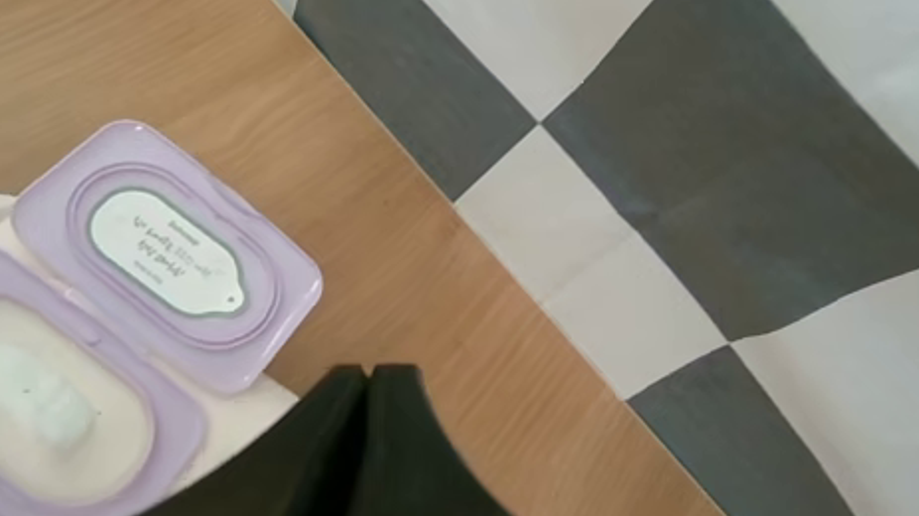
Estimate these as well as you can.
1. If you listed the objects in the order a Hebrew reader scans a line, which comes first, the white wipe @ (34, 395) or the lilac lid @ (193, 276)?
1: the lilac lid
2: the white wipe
1
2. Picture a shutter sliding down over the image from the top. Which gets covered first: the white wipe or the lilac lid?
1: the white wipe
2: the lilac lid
2
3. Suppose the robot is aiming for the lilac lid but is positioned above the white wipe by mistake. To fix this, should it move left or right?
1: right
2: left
1
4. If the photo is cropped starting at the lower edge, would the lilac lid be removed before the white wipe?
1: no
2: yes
1
